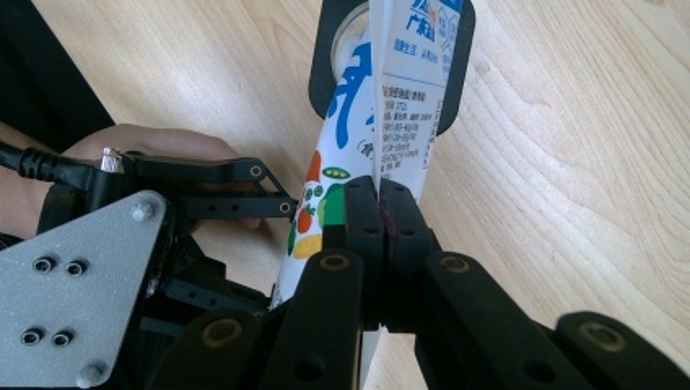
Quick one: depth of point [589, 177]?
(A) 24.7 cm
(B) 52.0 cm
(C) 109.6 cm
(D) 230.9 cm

A

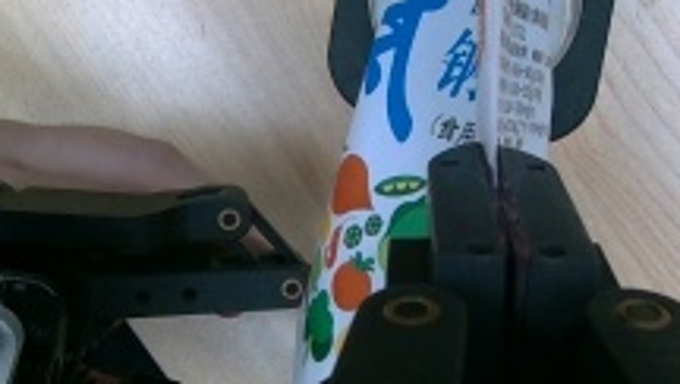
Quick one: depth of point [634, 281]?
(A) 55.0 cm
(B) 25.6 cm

B

